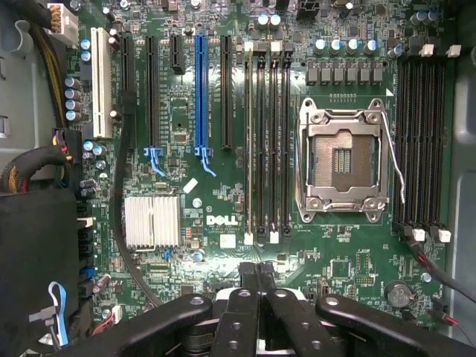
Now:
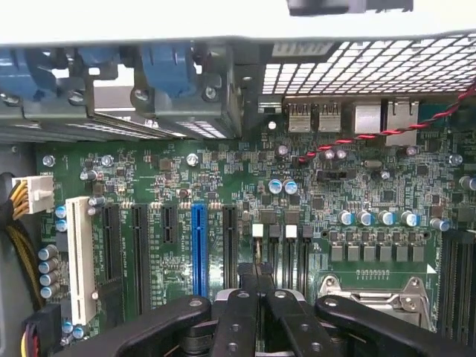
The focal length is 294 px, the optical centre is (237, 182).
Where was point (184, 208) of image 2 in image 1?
[189, 44]
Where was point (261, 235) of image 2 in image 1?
[251, 52]
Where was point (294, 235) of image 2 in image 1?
[279, 49]
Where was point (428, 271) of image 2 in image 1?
[387, 94]
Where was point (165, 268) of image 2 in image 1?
[172, 96]
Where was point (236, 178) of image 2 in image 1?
[231, 18]
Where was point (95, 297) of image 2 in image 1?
[113, 115]
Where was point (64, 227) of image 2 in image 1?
[88, 56]
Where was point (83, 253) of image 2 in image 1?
[104, 76]
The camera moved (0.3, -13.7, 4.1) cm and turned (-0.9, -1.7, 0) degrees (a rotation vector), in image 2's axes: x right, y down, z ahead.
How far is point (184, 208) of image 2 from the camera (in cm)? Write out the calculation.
Same point in image 1: (189, 44)
Lens distortion: small
Corrected for the turn = (189, 44) rotated by (0.9, 1.7, 0) degrees = (198, 39)
Shift in y = 39 - 208 = -169 px
Pixels from centre = 39 - 182 = -143 px
Depth = (focal length * move down - pixels from centre * move ahead) / shift = (294 * (-13.7) - (-143) * 4.1) / (-169) = (-4027.8 - (-586.3)) / (-169) = -3441.5 / (-169) = 20.4 cm
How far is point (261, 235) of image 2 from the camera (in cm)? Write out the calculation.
Same point in image 1: (251, 52)
Lens distortion: small
Corrected for the turn = (251, 52) rotated by (0.9, 1.7, 0) degrees = (260, 46)
Shift in y = 46 - 235 = -189 px
Pixels from centre = 46 - 182 = -136 px
Depth = (focal length * move down - pixels from centre * move ahead) / shift = (294 * (-13.7) - (-136) * 4.1) / (-189) = (-4027.8 - (-557.6)) / (-189) = -3470.2 / (-189) = 18.4 cm
